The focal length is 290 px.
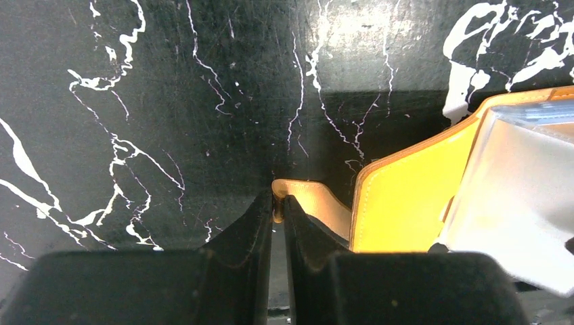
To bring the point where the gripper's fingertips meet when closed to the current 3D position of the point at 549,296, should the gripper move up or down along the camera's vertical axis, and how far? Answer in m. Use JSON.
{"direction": "down", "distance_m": 0.103}

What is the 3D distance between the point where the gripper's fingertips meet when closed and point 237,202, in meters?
0.023

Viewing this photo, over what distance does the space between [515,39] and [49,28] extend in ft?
0.550

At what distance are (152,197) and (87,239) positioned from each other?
0.186ft

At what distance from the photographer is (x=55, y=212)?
0.504 feet

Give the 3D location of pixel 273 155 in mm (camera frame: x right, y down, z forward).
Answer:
(-4, -5, 138)

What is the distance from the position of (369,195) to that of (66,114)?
12.4cm

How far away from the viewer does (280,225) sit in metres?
0.172

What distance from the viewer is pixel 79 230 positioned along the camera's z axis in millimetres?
164

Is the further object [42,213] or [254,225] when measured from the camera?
[42,213]

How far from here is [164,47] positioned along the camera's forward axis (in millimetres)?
104

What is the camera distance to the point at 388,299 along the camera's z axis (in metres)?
0.030

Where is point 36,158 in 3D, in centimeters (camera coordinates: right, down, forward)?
(-11.1, -0.3, 13.1)

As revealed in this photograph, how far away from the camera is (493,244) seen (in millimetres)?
139

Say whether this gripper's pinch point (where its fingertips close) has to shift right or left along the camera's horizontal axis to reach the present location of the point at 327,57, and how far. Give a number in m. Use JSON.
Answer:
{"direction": "right", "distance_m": 0.020}

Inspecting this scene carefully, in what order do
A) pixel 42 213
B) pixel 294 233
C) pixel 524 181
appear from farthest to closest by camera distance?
pixel 42 213, pixel 524 181, pixel 294 233

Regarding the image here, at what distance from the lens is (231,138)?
0.428 feet

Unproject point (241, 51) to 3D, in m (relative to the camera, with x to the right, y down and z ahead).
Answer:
(-0.015, -0.041, 0.107)

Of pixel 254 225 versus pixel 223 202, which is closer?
pixel 254 225

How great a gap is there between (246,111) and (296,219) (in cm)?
4.9

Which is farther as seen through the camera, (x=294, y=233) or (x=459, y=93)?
(x=459, y=93)

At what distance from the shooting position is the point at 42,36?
99 mm

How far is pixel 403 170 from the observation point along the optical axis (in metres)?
0.106

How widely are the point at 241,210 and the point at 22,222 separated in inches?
4.66

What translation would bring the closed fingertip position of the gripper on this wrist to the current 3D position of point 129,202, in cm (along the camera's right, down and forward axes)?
(-7.7, 0.1, 0.2)

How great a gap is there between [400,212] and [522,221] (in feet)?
0.177

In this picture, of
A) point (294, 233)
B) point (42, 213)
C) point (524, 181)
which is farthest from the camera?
point (42, 213)
